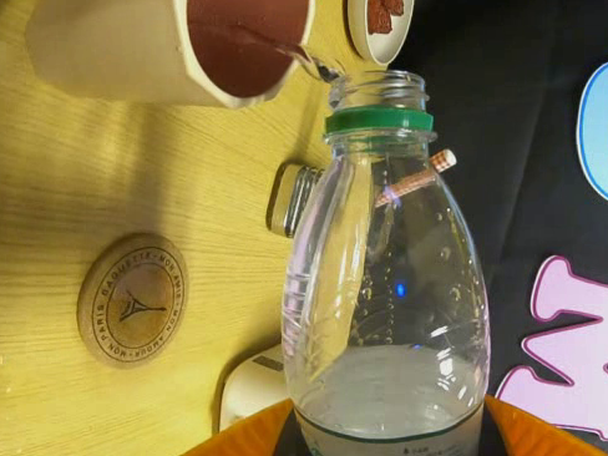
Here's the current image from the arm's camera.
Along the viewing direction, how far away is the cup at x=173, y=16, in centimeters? 8.9 centimeters
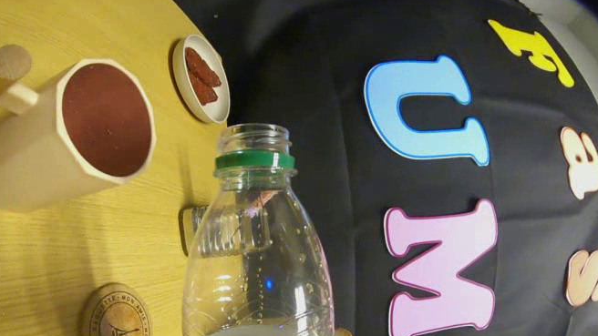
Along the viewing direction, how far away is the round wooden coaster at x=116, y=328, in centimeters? 19.4 centimeters
